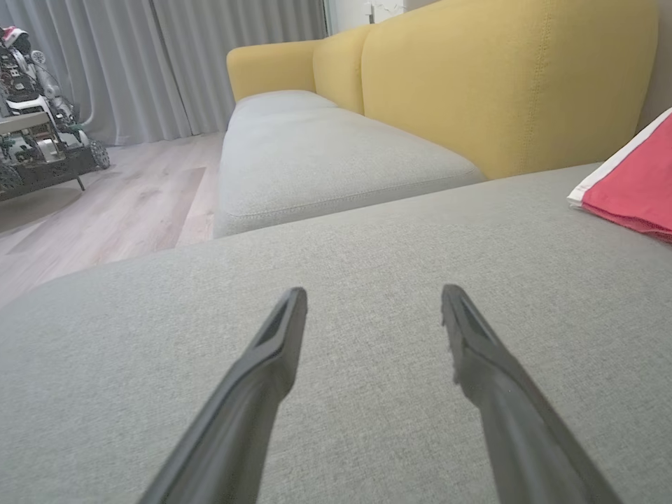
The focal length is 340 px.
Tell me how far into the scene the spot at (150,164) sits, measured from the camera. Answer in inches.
About 105.2 in.

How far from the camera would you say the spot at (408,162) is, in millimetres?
About 706 mm.

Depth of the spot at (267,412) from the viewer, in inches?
About 2.9 in.

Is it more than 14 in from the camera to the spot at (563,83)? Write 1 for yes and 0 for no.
1

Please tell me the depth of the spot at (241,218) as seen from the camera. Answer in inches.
About 24.5 in.

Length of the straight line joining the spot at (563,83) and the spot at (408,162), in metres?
About 0.313 m.

